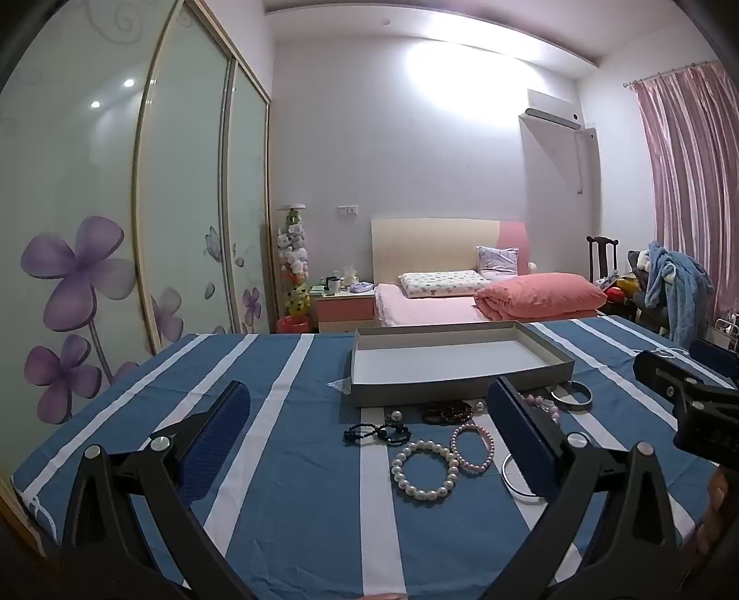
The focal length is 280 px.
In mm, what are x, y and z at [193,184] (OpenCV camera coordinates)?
(-858, -565, 1127)

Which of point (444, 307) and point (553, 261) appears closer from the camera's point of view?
point (444, 307)

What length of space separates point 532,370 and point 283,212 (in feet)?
7.413

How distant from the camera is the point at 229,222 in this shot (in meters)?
1.483

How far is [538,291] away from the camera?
1285mm

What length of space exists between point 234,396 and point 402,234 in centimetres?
233.4

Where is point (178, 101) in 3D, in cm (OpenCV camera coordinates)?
(-85.5, -89.2, 82.8)

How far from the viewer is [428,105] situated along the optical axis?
6.999 ft

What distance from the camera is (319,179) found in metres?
2.261

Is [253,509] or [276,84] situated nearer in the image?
[253,509]

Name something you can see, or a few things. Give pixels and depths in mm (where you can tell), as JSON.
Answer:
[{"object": "blue garment", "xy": [673, 291]}, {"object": "striped table", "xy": [286, 484], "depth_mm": 210}, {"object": "nightstand", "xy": [345, 309], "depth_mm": 2153}, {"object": "bed", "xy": [431, 310], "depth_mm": 1726}, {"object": "empty grey box", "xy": [458, 359], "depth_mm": 449}]

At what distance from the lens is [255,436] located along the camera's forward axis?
0.273 metres

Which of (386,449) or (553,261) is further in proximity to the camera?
(553,261)

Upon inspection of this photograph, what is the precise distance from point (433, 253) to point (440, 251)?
6.1 cm

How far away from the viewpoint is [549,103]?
6.521 feet

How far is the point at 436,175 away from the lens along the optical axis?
2.291 meters

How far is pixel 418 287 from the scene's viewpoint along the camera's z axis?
1995 millimetres

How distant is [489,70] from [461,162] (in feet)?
4.032
